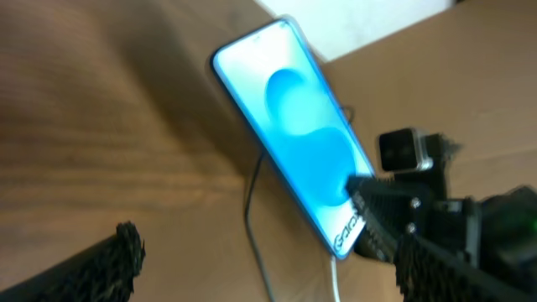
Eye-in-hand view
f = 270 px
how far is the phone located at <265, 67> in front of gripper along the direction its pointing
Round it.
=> Looks like 4in.
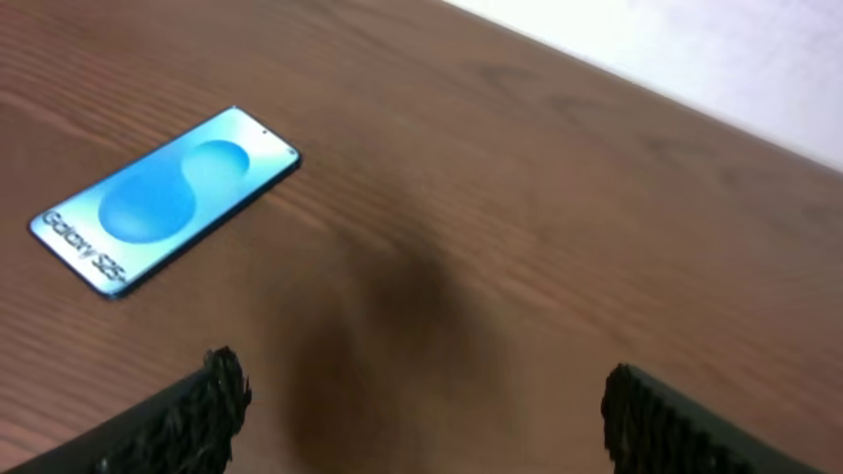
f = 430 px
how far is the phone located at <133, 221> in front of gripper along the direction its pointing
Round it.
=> Looks like 7in.
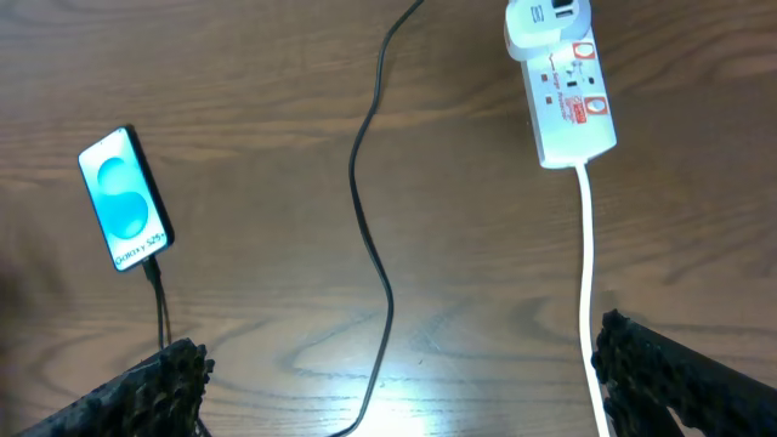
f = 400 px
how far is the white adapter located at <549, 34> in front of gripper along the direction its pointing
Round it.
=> Looks like 12in.
